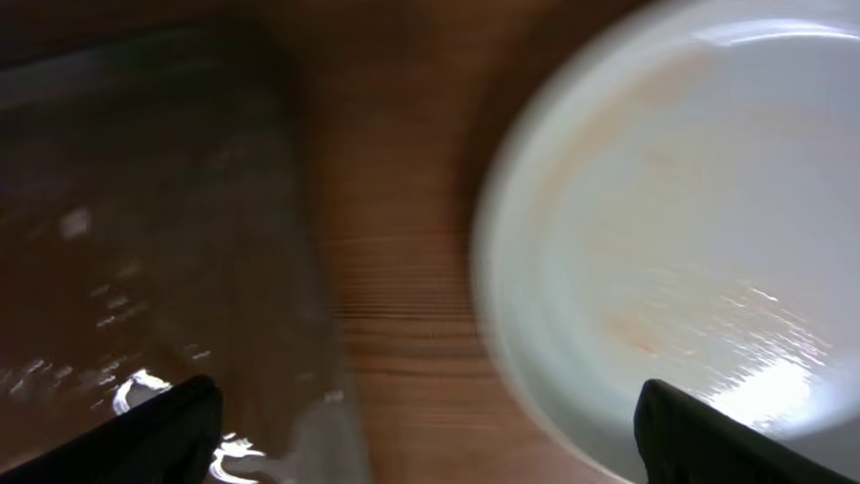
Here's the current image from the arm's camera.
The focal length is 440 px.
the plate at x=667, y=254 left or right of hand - Right
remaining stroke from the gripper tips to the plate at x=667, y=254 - 3 inches
